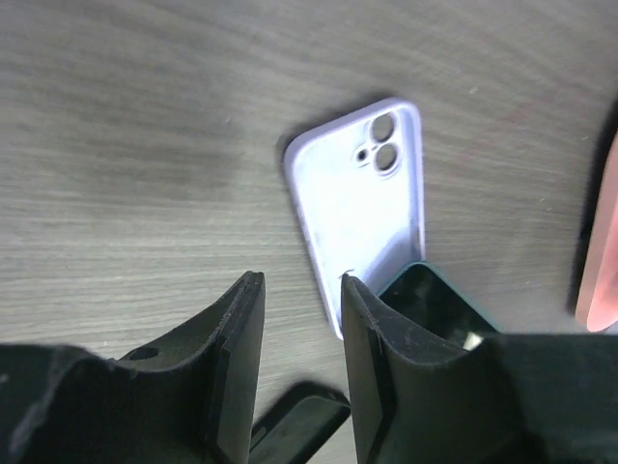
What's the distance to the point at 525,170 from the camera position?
288 millimetres

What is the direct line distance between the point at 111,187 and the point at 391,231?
162 millimetres

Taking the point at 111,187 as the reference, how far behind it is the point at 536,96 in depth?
100 millimetres

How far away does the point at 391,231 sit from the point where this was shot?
243 millimetres

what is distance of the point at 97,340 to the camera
182 millimetres

